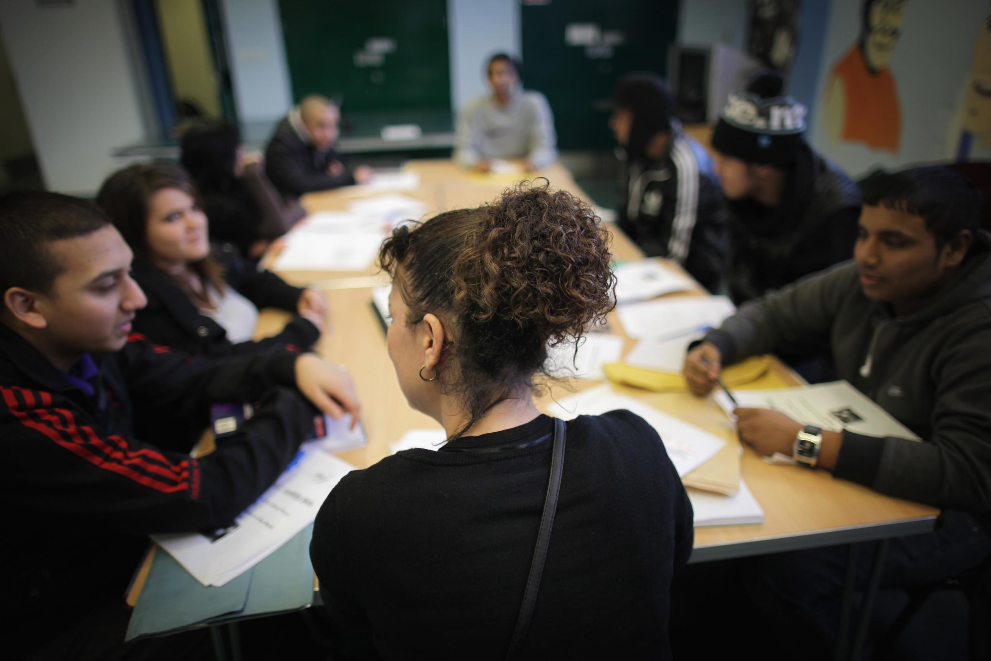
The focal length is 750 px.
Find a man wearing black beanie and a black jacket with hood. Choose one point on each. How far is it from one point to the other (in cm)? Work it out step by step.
Man wearing black beanie: pixel (778, 192), depth ≈ 237.3 cm
Black jacket with hood: pixel (793, 229), depth ≈ 232.3 cm
Gap across the image ≈ 12.5 cm
Depth gap = 237.3 - 232.3 = 5.0 cm
Straight-line distance = √(gap across the image² + depth gap²) = √(12.5² + 5.0²) = 13.5 cm
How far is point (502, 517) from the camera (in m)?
1.022
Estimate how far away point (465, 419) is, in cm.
113.2
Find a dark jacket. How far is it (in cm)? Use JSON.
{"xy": [203, 329], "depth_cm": 193.2}
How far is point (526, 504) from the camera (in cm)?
102.7
